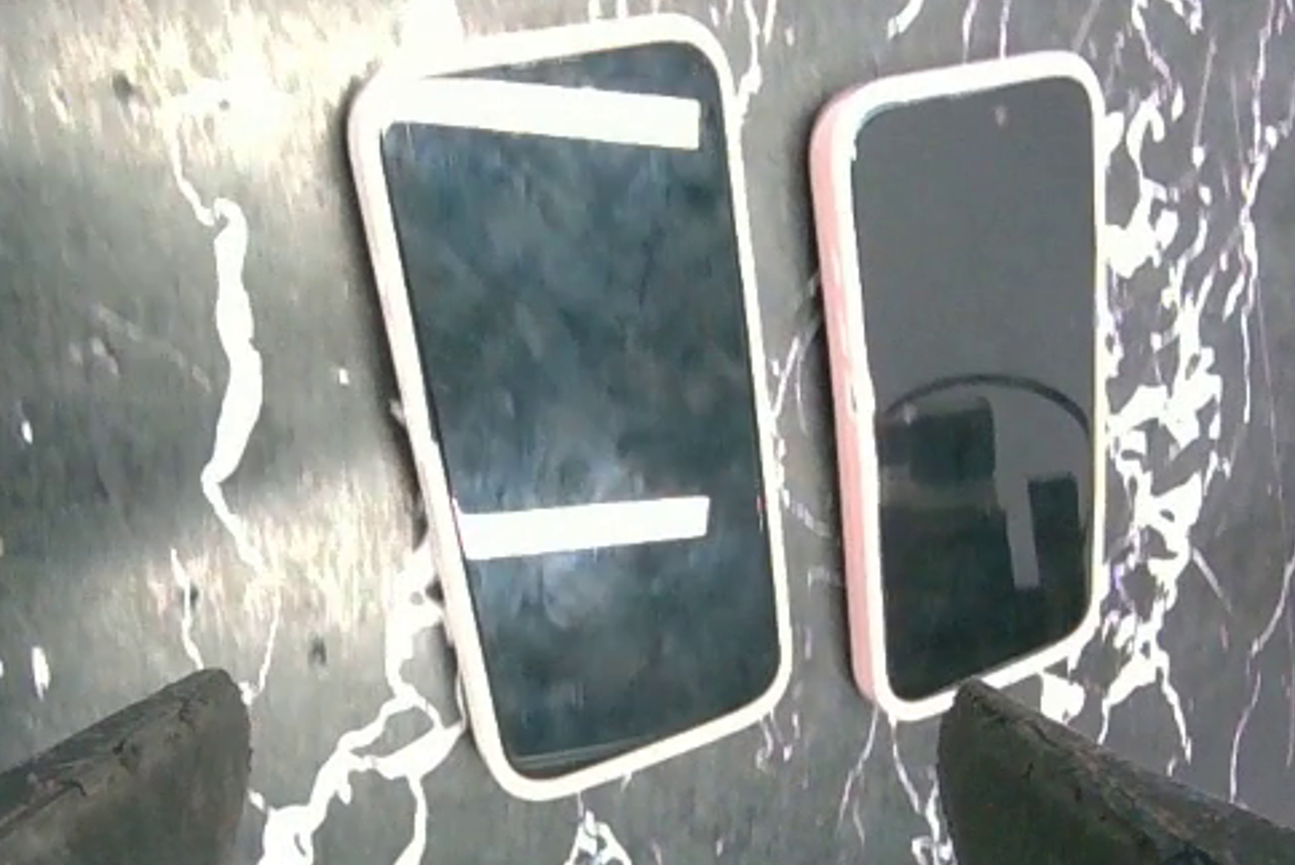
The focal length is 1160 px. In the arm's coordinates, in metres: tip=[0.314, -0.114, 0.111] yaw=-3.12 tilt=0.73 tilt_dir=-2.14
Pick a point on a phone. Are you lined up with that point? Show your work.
Phone: at (547, 143)
Going straight down, the gripper lands at: (382, 521)
Gap right in the image ≈ 0.032 m
Gap up in the image ≈ 0.071 m
Image right, in the arm's axes = (cos(yaw), sin(yaw)) = (cos(-3.12), sin(-3.12)) = (-1.000, -0.022)
Image up, in the arm's axes = (-sin(yaw), cos(yaw)) = (0.022, -1.000)
Move = gap right × image right + gap up × image up = 0.032 × (-1.000, -0.022) + 0.071 × (0.022, -1.000) = (-0.030, -0.072) m
Target = tip + move = (0.314, -0.114) + (-0.030, -0.072) = (0.284, -0.186) m
Length of the move = √((-0.030)² + (-0.072)²) = 0.078 m
Lined up (within 0.02 m)? 0.078 ≥ 0.02, so no
